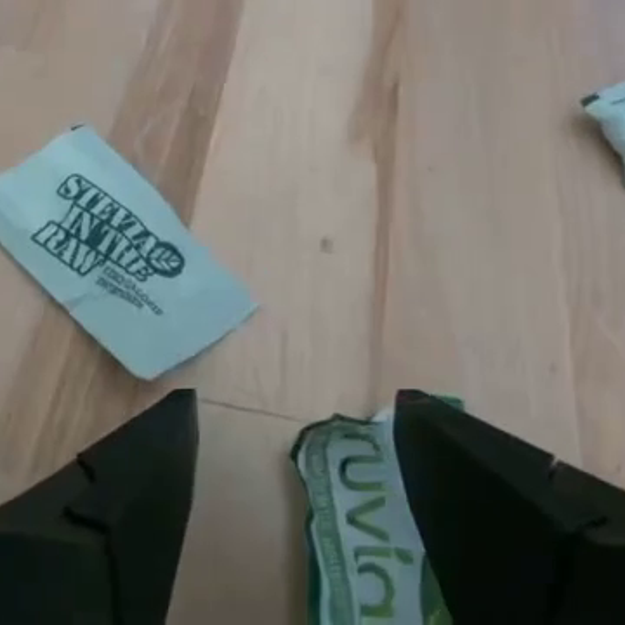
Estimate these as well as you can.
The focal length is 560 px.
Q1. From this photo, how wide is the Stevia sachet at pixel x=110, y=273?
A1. approx. 3.4 cm

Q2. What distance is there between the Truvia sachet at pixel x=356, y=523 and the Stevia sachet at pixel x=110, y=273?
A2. approx. 7.2 cm

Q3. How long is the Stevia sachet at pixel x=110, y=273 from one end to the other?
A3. approx. 6.1 cm

